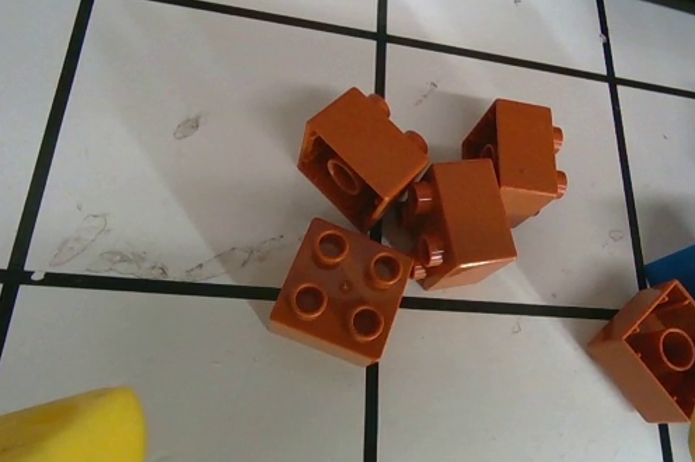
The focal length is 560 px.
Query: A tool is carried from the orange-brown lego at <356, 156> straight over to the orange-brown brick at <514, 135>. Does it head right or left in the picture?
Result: right
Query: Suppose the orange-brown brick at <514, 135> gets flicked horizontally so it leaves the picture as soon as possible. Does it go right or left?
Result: right
